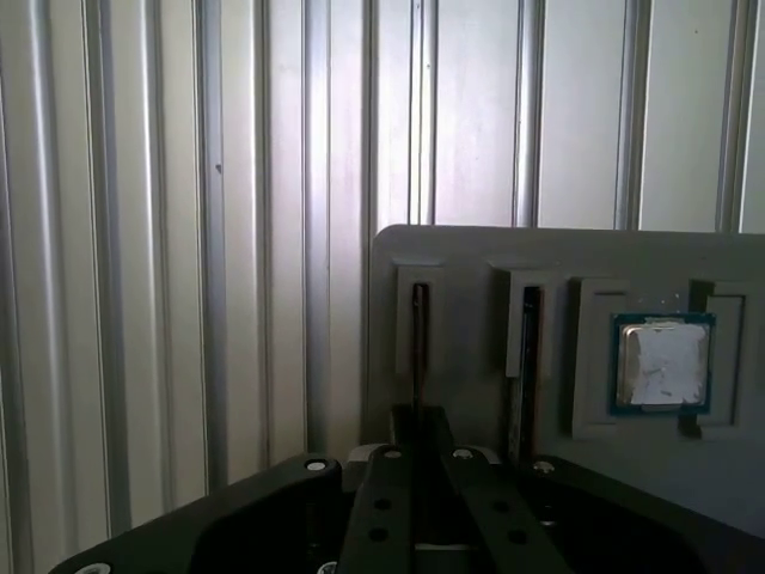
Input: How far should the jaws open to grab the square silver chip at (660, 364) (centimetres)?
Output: My estimate is 3.2cm.
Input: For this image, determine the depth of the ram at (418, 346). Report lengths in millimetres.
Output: Roughly 157mm from the viewpoint.
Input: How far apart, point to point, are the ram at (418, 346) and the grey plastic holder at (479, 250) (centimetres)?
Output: Best guess: 4.2cm.
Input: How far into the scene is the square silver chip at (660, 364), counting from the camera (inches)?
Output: Depth: 6.4in.
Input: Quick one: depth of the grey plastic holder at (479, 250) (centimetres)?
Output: 17.0cm.
